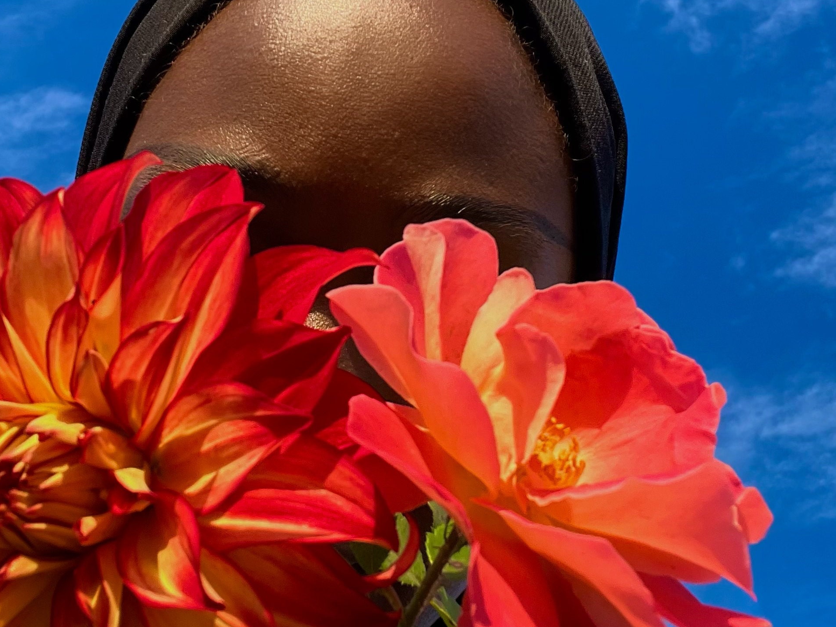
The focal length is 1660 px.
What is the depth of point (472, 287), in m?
0.39
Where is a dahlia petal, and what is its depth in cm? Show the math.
Pixel: (192, 289)
Opposite edges: (141, 438), (224, 207)
Size in the image = √((224 − 141)² + (438 − 207)²) = 245 px
Physical size ≈ 5.6 cm
Distance = focal length × physical size / size in the image = 1660 × 5.6 / 245 = 37.9 cm
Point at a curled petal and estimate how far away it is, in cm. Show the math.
Pixel: (667, 523)
Opposite edges: (532, 499), (746, 540)
Size in the image = √((746 − 532)² + (540 − 499)²) = 218 px
Physical size ≈ 4.7 cm
Distance = focal length × physical size / size in the image = 1660 × 4.7 / 218 = 35.8 cm
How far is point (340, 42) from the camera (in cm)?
55.8
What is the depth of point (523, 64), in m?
0.60
